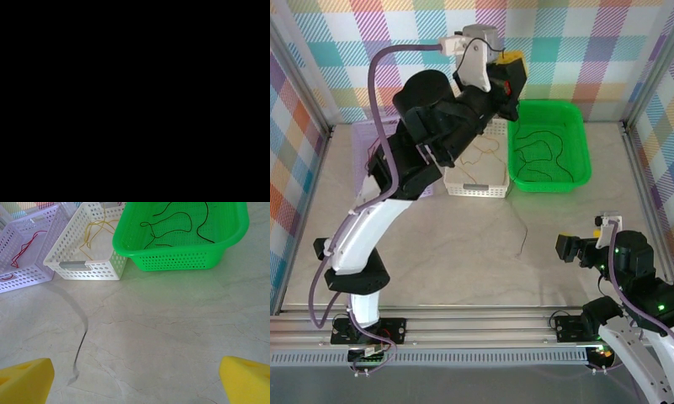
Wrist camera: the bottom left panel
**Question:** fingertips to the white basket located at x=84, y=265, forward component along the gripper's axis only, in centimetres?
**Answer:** 31.9 cm

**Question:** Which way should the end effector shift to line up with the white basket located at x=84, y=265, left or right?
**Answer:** Left

